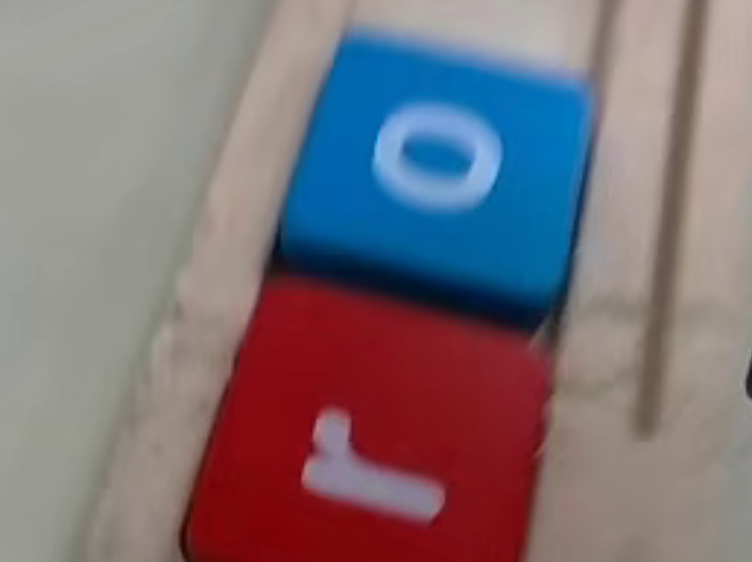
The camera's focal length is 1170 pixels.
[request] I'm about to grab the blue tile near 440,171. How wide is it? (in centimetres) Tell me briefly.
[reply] The width across the blue tile near 440,171 works out to 2.9 cm.
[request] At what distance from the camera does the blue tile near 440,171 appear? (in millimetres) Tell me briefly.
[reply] The estimated depth of the blue tile near 440,171 from the camera is 120 mm.
